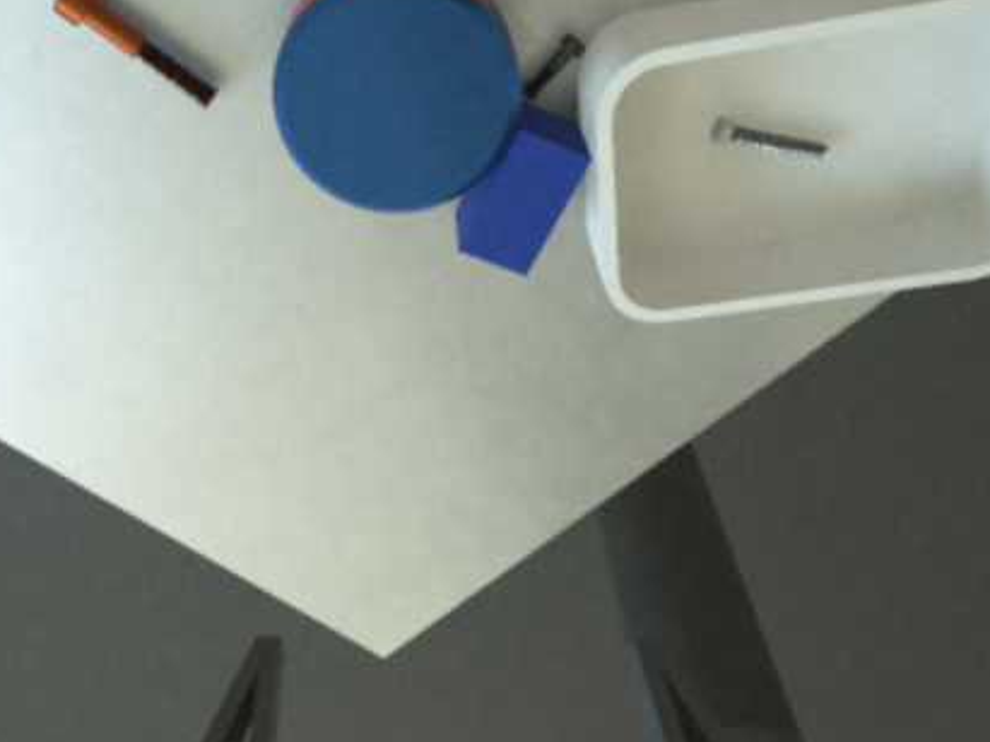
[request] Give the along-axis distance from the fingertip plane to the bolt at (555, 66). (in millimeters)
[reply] 256
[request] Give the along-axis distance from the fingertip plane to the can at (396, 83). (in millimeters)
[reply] 230
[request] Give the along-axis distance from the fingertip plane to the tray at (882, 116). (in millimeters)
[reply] 258
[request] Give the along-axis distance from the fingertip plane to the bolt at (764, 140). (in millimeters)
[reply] 251
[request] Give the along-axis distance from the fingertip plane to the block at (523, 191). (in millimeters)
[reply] 230
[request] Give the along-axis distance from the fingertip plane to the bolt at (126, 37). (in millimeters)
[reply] 254
